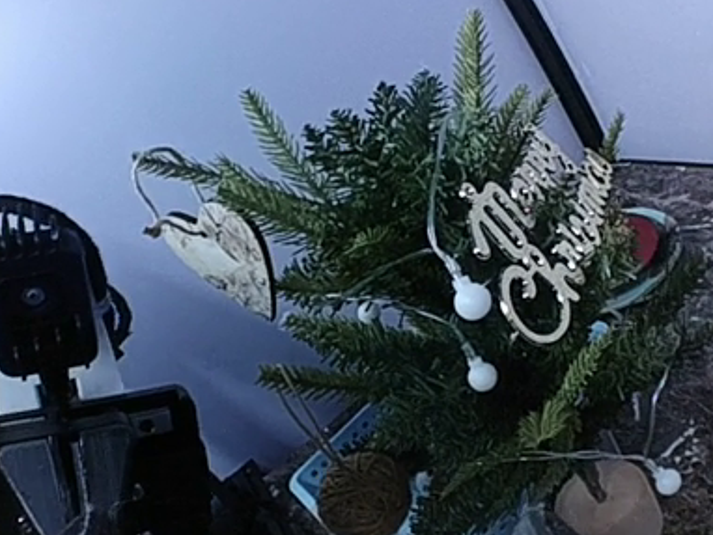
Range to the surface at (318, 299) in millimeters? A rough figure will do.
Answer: 340
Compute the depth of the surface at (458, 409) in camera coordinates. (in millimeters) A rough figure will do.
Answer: 313
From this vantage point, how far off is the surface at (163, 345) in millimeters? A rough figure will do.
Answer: 785
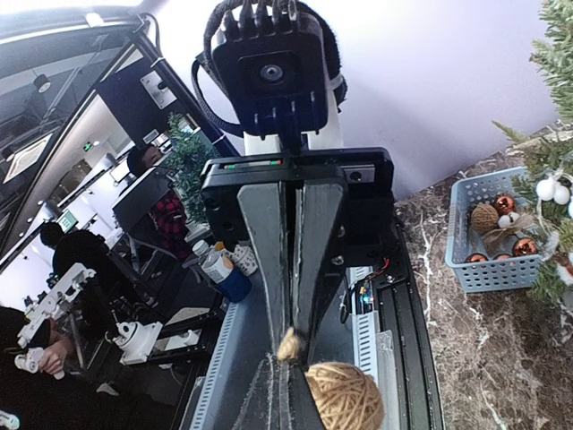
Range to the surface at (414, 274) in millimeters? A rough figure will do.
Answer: 528
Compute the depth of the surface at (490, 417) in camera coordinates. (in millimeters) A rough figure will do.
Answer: 260
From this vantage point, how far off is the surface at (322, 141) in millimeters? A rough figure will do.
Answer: 156
